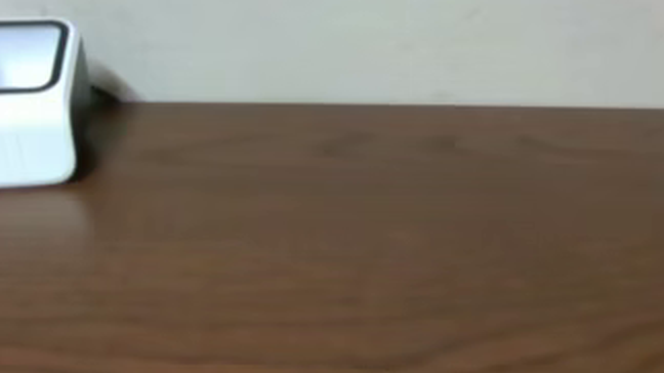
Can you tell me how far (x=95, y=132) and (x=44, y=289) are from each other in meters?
0.211

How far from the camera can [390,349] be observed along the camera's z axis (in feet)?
1.115

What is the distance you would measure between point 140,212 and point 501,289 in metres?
0.244

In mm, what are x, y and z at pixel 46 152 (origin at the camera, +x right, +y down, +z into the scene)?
(-197, -23, 476)

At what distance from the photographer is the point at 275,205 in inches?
18.34

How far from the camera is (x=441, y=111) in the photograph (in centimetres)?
60.4

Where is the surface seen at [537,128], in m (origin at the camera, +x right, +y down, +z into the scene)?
(0.181, -0.051, 0.574)

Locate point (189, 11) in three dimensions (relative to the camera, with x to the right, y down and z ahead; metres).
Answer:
(-0.119, -0.148, 0.579)

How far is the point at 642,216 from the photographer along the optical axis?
449mm

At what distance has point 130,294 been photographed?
38.2cm

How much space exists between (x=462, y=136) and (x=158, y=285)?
0.949 feet

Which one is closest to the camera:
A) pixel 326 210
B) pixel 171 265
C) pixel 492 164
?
pixel 171 265

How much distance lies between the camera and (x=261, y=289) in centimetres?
38.4

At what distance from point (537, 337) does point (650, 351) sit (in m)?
0.059

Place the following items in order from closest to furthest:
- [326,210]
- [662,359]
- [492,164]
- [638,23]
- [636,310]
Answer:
1. [662,359]
2. [636,310]
3. [326,210]
4. [492,164]
5. [638,23]

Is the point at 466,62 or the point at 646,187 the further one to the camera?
the point at 466,62

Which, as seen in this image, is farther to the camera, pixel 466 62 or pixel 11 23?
pixel 466 62

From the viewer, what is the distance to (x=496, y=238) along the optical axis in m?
0.428

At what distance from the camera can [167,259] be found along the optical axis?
1.349 ft

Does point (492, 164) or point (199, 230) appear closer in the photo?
point (199, 230)

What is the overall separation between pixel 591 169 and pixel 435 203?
0.141m

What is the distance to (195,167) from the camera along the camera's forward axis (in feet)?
1.687

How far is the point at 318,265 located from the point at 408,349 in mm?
89
